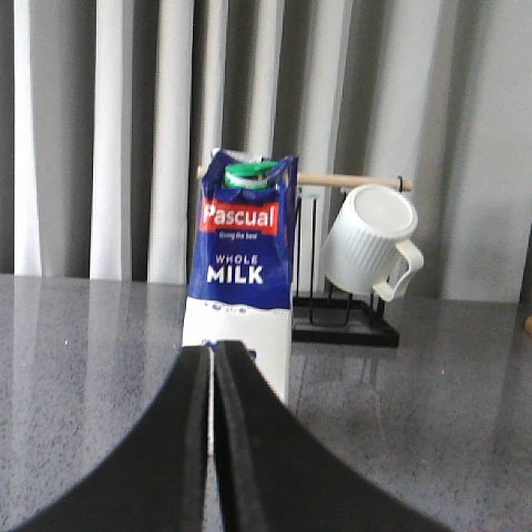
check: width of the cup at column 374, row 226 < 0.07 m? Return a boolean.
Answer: False
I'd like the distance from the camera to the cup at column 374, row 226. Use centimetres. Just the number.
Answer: 55.7
